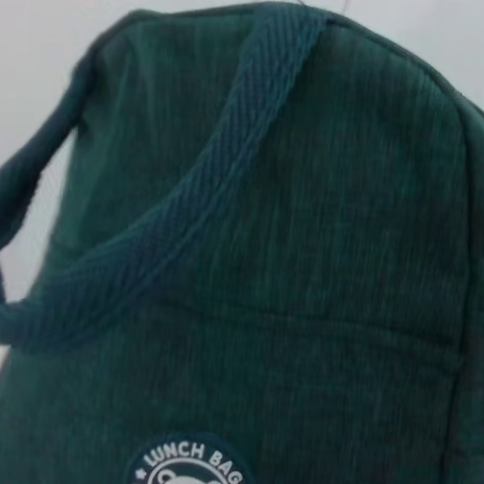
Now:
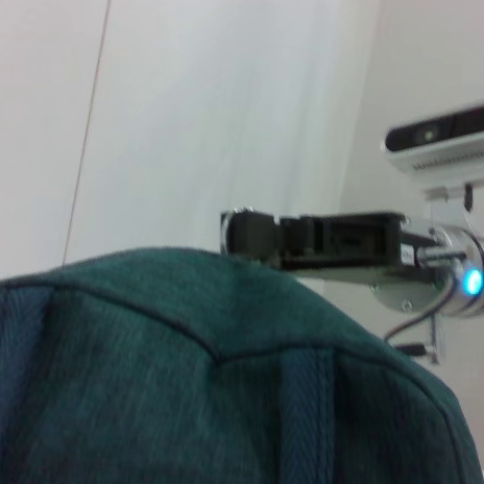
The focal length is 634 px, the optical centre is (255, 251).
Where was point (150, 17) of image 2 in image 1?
out of view
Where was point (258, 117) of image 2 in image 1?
out of view
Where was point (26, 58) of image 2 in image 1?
out of view
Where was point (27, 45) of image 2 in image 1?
out of view
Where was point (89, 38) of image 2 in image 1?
out of view
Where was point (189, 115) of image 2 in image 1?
[429, 39]
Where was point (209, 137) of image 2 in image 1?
[443, 66]
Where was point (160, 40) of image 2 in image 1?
out of view
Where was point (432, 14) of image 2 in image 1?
out of view
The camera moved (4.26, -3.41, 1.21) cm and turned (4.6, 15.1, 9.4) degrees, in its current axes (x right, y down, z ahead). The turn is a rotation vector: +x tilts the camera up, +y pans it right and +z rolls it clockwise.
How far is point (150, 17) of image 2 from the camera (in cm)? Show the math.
In image 1: out of view, so can't triangulate
Depth ≈ 67.1 cm
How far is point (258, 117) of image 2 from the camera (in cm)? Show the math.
In image 1: out of view, so can't triangulate
Depth ≈ 99.7 cm
